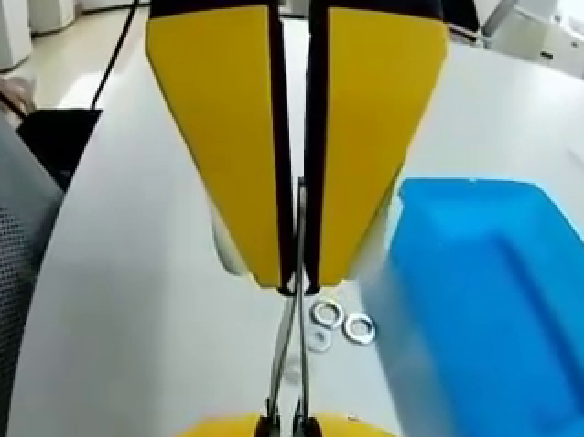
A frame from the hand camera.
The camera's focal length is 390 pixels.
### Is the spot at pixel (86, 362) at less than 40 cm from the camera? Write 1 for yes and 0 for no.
1

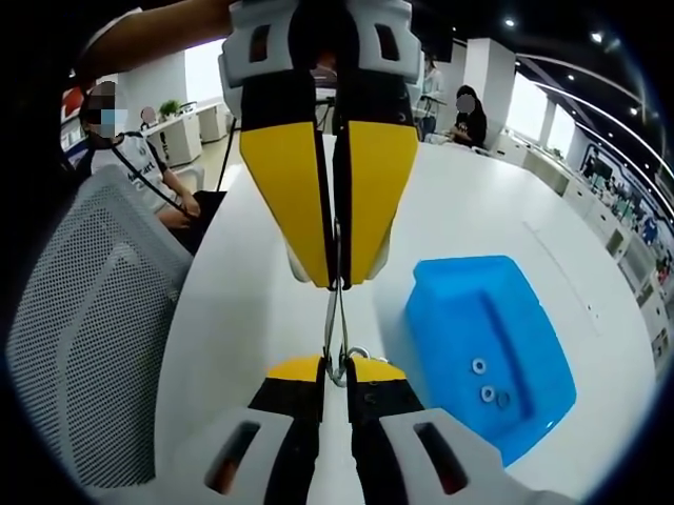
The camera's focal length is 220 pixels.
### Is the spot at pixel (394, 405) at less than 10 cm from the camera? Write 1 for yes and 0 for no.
1

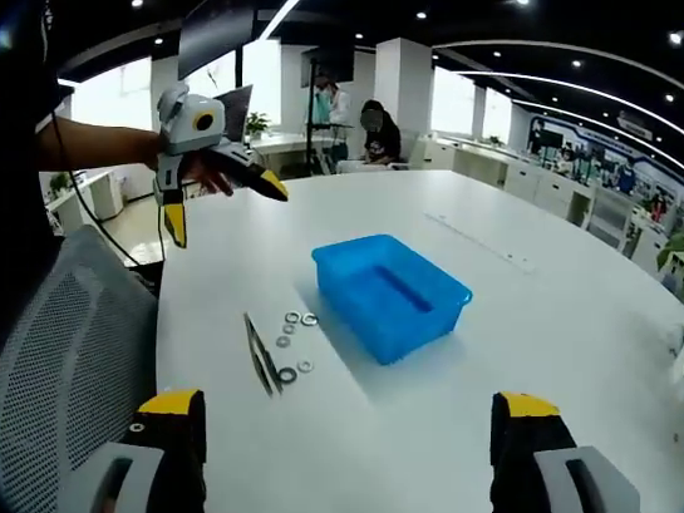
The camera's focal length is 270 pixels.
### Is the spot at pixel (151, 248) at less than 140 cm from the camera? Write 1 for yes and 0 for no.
0

